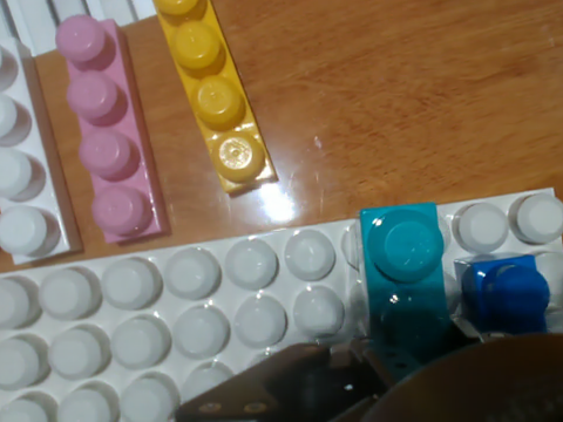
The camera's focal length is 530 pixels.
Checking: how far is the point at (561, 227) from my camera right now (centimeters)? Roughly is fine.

Roughly 27 centimeters

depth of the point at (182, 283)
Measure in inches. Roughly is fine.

Roughly 11 inches

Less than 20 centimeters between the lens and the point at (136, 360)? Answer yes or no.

No

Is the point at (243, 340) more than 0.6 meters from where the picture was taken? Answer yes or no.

No

